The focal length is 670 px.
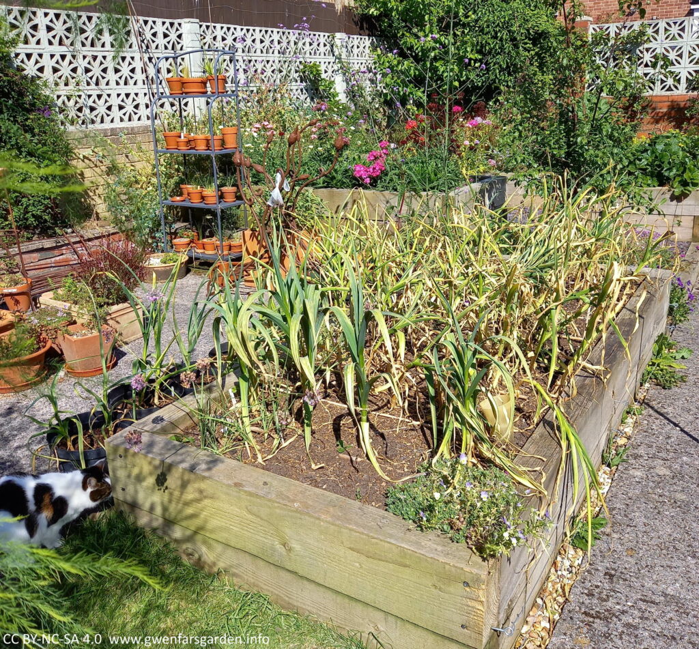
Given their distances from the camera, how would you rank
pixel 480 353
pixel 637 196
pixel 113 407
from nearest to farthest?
pixel 480 353 < pixel 113 407 < pixel 637 196

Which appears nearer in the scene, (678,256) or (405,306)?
(405,306)

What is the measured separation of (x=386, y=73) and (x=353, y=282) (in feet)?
33.9

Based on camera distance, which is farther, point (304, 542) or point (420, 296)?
point (420, 296)

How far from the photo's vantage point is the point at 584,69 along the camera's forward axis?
6.03 m

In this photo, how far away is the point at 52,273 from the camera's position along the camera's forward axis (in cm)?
581

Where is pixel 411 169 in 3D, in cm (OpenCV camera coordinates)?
(58, -143, 615)

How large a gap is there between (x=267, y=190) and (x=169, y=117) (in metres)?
2.25

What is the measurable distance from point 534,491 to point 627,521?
36.2 inches

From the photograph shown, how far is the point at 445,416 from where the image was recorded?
93.0 inches

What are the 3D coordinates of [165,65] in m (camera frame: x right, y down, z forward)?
(-2.18, -3.07, 7.93)

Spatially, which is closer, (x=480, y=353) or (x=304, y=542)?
(x=304, y=542)

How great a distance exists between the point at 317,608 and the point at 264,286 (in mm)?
1957

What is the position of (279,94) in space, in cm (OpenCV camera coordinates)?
(-95, -311, 902)

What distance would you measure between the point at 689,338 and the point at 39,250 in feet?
18.7

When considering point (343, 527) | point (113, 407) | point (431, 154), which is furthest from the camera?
point (431, 154)

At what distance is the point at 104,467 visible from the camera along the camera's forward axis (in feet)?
8.76

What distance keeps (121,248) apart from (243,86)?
401 cm

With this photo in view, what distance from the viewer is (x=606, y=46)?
5961 mm

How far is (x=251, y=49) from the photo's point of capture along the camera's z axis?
29.0ft

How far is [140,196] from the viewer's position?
22.6 ft

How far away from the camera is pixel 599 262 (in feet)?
13.1

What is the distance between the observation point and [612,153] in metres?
5.73
